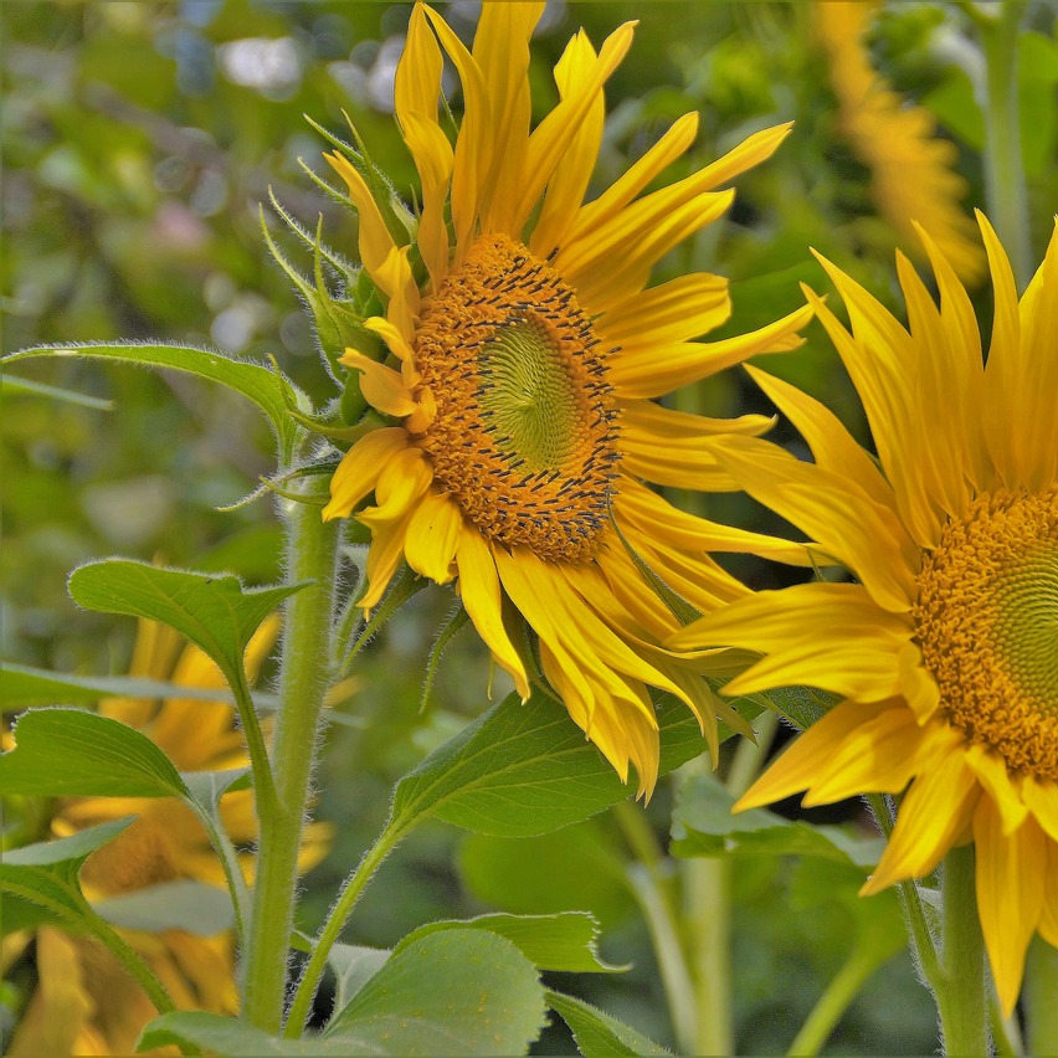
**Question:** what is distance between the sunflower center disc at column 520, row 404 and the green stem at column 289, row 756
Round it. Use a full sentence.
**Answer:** A straight line from the sunflower center disc at column 520, row 404 to the green stem at column 289, row 756 would be 0.10 m long.

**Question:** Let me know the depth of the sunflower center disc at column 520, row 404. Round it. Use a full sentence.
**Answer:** The sunflower center disc at column 520, row 404 is at a depth of 0.49 m.

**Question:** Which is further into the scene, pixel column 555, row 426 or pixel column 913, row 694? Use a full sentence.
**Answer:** Checking pixel column 555, row 426 against pixel column 913, row 694, the farther from the camera turns out to be pixel column 555, row 426.

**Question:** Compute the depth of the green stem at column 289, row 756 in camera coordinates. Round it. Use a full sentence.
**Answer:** In camera coordinates, the green stem at column 289, row 756 has a depth of 0.48 m.

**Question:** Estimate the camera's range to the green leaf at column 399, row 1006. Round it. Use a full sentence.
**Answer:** The depth of the green leaf at column 399, row 1006 is 0.44 m.

